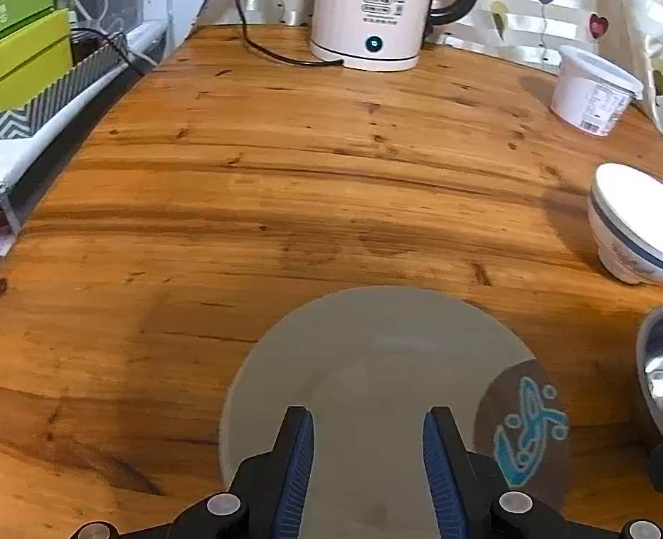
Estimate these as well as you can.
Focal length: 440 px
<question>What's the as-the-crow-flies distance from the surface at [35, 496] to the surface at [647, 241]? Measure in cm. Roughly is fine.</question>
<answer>approximately 38 cm</answer>
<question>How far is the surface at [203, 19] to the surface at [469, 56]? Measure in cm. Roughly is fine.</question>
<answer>approximately 42 cm</answer>
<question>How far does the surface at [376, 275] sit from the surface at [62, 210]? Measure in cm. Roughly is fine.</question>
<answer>approximately 24 cm</answer>
